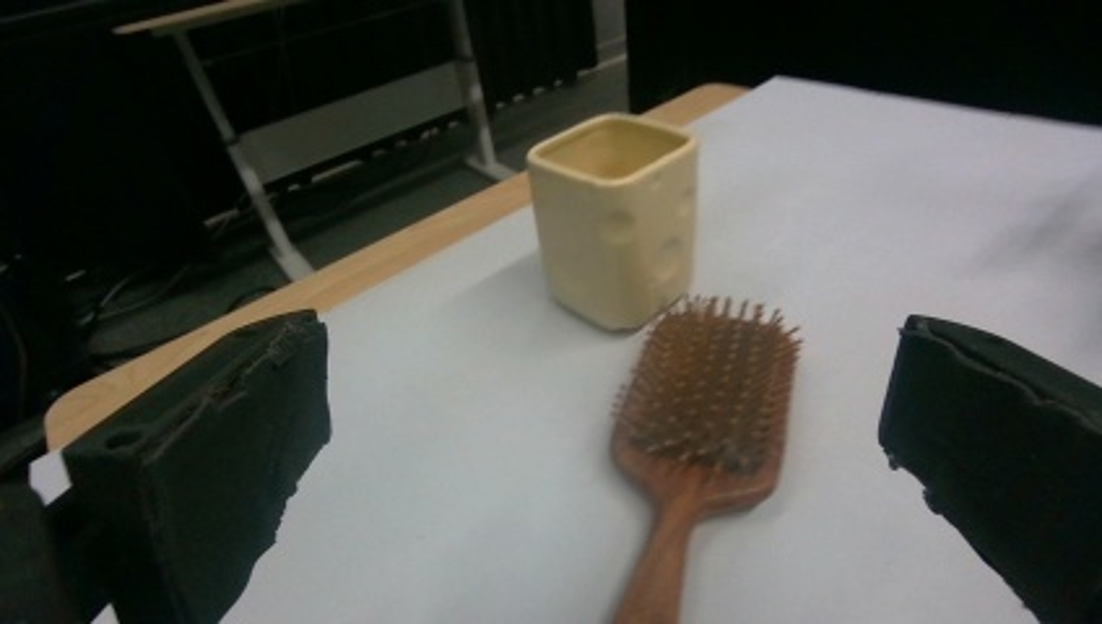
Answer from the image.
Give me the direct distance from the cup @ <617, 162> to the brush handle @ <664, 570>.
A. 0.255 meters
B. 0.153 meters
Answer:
A. 0.255 meters
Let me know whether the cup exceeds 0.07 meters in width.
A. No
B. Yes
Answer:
B. Yes
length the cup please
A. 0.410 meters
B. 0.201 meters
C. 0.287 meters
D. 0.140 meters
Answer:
D. 0.140 meters
